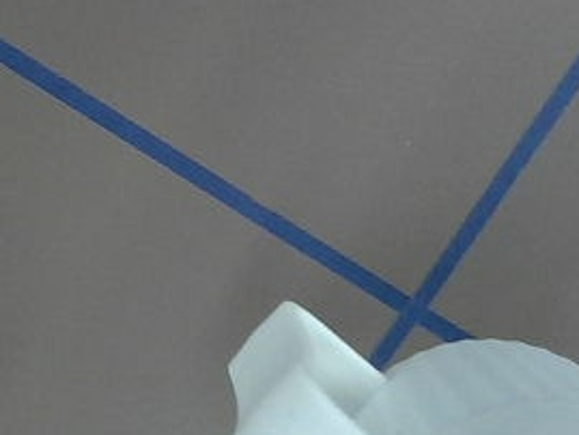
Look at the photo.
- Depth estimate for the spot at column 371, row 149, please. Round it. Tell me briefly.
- 19 inches from the camera.
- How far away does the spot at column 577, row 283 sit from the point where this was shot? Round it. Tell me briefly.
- Around 20 inches.
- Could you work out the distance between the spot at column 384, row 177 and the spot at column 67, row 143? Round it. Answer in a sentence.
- They're about 6 inches apart.
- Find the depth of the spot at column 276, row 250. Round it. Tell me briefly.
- Roughly 19 inches.
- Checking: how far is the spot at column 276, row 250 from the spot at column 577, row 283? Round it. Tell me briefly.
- Around 6 inches, point to point.
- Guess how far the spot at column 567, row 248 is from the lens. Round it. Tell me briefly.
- 20 inches.
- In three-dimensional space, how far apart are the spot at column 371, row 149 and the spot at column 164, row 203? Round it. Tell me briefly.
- ~4 inches
